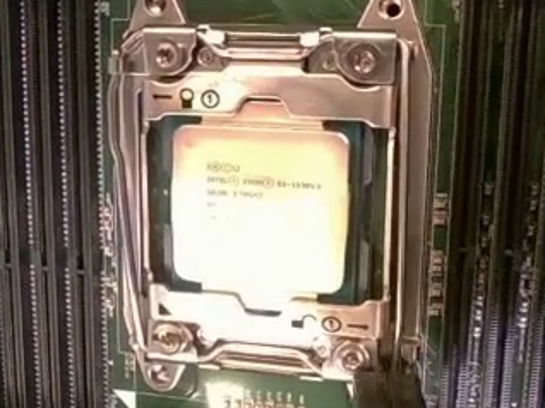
| the point at x=376, y=172-to-point at x=83, y=355 depth gap | 3.4 cm |
| the point at x=518, y=26-to-point at x=199, y=336 depth gap | 3.2 cm |
| the point at x=501, y=290 depth from viewpoint | 15.1 cm |
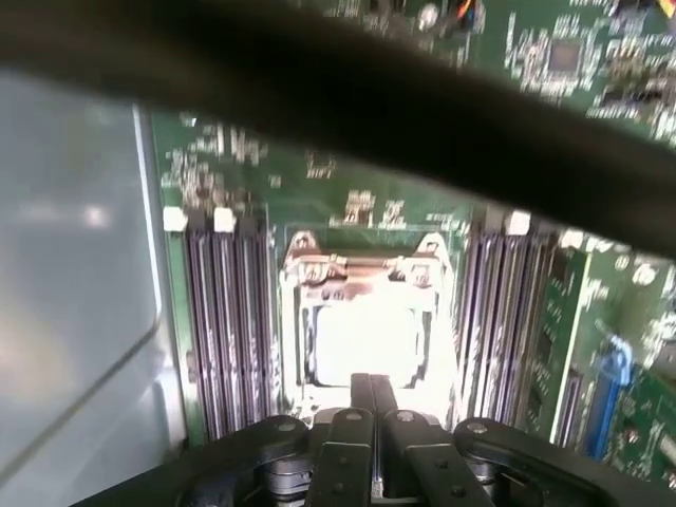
| the point at x=63, y=209-to-point at x=423, y=266 depth gap | 5.1 cm |
| the point at x=42, y=364 depth from viewpoint | 11.9 cm |
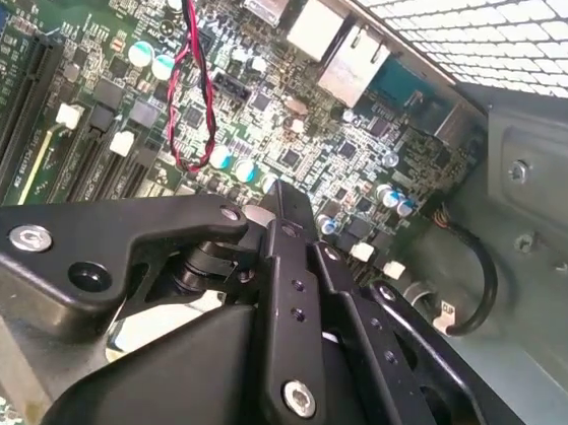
| the point at x=141, y=283-to-point at x=165, y=139 depth gap | 7.7 cm |
| the point at x=493, y=336 depth from viewpoint | 15.7 cm |
